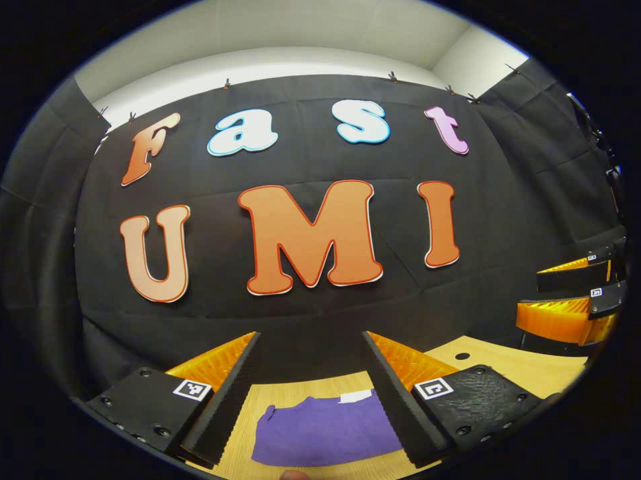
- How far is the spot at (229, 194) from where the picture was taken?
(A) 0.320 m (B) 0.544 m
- (B) 0.544 m
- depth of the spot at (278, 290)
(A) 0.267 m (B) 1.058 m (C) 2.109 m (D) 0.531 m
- (D) 0.531 m
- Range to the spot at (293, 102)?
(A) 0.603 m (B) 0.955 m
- (A) 0.603 m
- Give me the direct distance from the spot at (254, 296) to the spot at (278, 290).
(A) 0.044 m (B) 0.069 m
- (B) 0.069 m
